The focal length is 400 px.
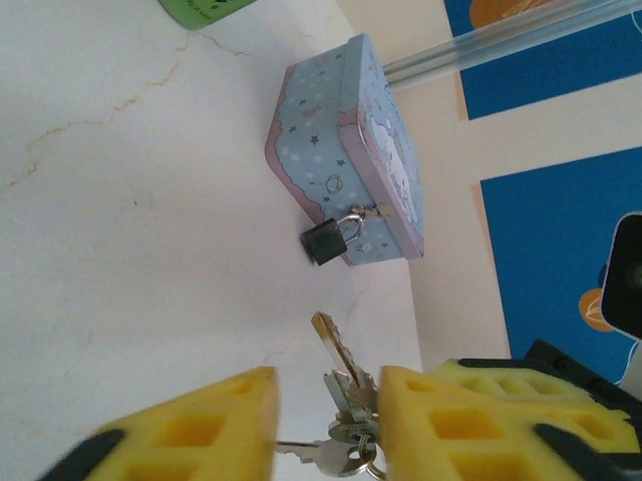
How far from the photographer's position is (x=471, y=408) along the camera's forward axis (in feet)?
0.23

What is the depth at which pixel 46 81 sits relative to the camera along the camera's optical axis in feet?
0.50

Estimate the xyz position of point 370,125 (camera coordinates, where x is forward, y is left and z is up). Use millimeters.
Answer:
(286, -35, 82)

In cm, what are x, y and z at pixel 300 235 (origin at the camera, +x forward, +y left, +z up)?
(32.0, 1.7, 0.2)

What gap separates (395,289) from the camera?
54.5cm

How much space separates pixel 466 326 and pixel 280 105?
0.49 metres

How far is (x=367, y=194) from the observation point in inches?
12.17

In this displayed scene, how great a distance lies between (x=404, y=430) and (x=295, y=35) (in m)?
0.39

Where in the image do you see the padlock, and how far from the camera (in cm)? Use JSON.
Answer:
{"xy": [323, 242], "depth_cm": 31.8}

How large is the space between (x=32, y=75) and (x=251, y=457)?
0.16m

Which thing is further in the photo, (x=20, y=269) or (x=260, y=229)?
(x=260, y=229)

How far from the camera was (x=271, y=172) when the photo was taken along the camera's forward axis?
296 millimetres

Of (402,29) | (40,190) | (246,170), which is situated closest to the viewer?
(40,190)

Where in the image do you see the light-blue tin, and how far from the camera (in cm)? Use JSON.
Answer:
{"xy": [346, 130], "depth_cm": 26.3}

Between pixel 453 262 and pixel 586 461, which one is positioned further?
pixel 453 262

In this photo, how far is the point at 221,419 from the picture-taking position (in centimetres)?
6.8

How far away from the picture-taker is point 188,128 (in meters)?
0.22

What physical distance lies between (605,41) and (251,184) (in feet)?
2.15

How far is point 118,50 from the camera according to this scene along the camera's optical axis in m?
0.19
